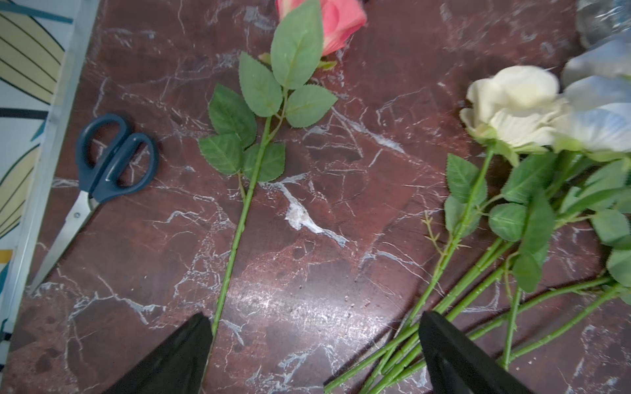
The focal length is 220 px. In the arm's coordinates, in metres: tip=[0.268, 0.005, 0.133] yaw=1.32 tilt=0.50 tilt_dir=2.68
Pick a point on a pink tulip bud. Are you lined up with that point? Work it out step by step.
Pink tulip bud: pixel (345, 18)
Spot straight below the gripper: (301, 253)
Gap right in the picture ≈ 0.033 m
Gap up in the picture ≈ 0.182 m
Picture right, in the arm's axes = (cos(yaw), sin(yaw)) = (cos(1.32), sin(1.32)) = (0.248, 0.969)
Picture up, in the arm's axes = (-sin(yaw), cos(yaw)) = (-0.969, 0.248)
Move = gap right × picture right + gap up × picture up = 0.033 × (0.248, 0.969) + 0.182 × (-0.969, 0.248) = (-0.168, 0.077) m
Target = tip + move = (0.268, 0.005) + (-0.168, 0.077) = (0.100, 0.082) m
Distance to move = √((-0.168)² + 0.077²) = 0.185 m
Lined up (within 0.02 m)? 0.185 ≥ 0.02, so no
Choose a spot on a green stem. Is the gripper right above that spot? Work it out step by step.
Green stem: pixel (511, 327)
Spot straight below the gripper: (301, 253)
Gap right in the picture ≈ 0.209 m
Gap up in the picture ≈ -0.072 m
Picture right, in the arm's axes = (cos(yaw), sin(yaw)) = (cos(1.32), sin(1.32)) = (0.248, 0.969)
Picture up, in the arm's axes = (-sin(yaw), cos(yaw)) = (-0.969, 0.248)
Move = gap right × picture right + gap up × picture up = 0.209 × (0.248, 0.969) + (-0.072) × (-0.969, 0.248) = (0.122, 0.185) m
Target = tip + move = (0.268, 0.005) + (0.122, 0.185) = (0.390, 0.190) m
Distance to move = √(0.122² + 0.185²) = 0.222 m
Lined up (within 0.02 m)? 0.222 ≥ 0.02, so no
